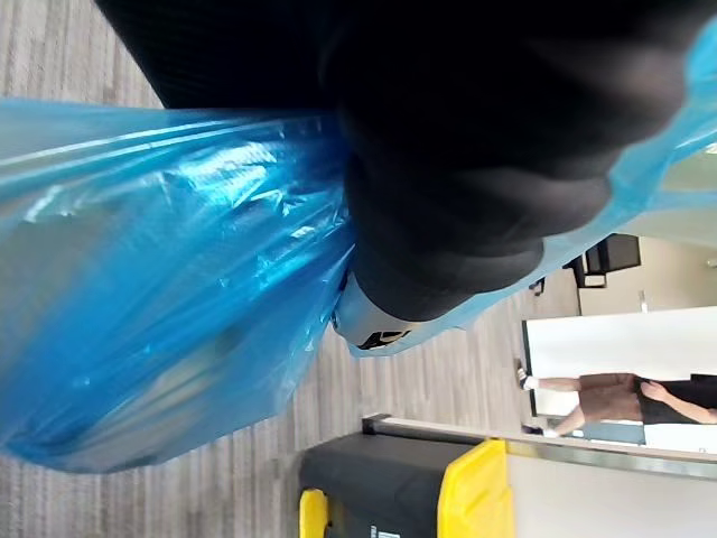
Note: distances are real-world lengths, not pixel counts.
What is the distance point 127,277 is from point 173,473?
792 mm

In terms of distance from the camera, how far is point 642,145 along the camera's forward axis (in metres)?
0.07

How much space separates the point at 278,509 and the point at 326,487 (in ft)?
0.40

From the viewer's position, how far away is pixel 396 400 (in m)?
1.10

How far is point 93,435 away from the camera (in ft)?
0.22

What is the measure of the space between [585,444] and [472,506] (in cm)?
34.3

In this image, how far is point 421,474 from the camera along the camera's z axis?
721 millimetres

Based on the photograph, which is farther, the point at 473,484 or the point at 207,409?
the point at 473,484

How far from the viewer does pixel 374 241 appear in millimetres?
75

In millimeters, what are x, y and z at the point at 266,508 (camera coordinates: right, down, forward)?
(-234, 527, 783)

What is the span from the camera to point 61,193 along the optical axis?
0.05 meters

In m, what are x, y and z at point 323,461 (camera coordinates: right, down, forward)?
(-0.114, 0.465, 0.869)

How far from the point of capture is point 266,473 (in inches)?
31.11

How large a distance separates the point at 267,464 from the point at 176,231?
0.88 m

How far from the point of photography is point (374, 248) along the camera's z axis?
0.08 metres

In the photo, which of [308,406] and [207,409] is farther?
[308,406]

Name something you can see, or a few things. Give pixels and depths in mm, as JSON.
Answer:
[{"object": "blue bag", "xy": [169, 291], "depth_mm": 63}]

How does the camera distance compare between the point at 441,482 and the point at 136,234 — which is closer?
the point at 136,234
